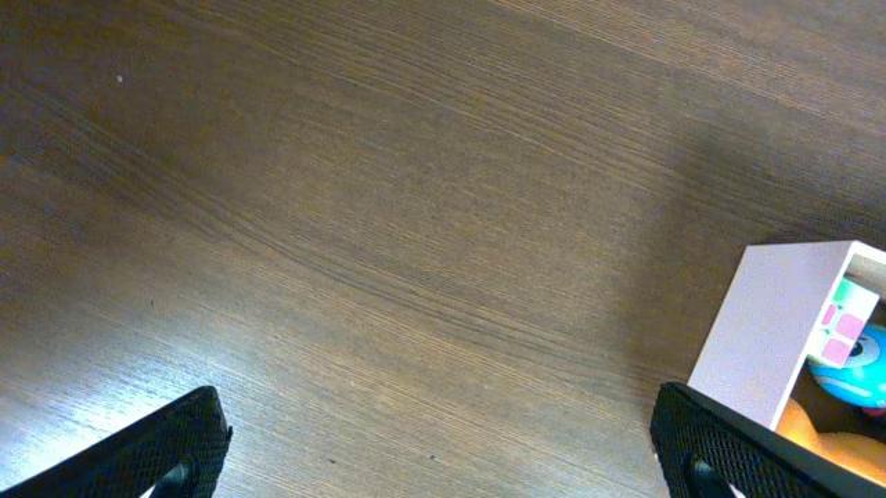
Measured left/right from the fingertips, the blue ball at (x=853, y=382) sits 28.2 centimeters right.
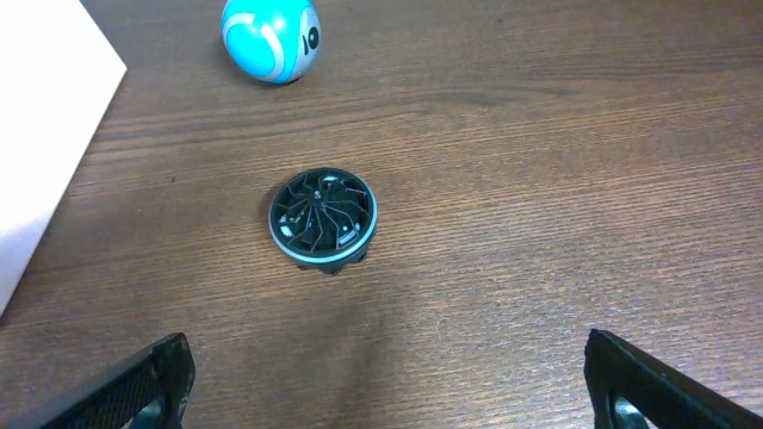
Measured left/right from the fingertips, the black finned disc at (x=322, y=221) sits 2.7 centimeters left.
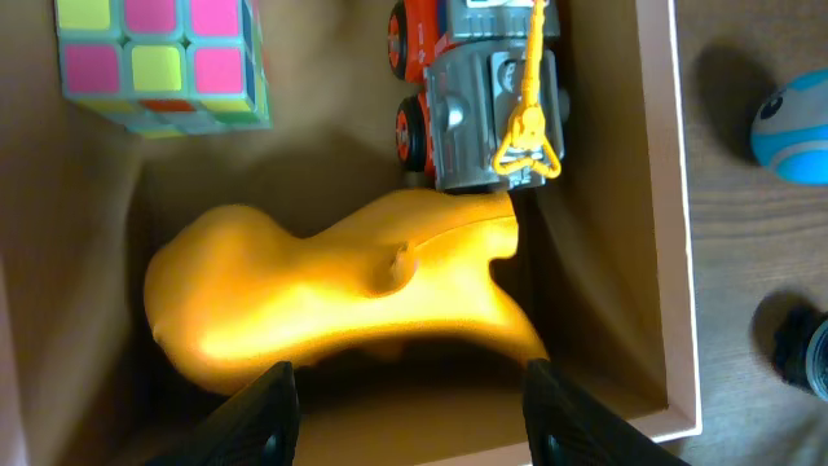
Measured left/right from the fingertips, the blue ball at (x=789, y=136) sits 19.4 centimeters right.
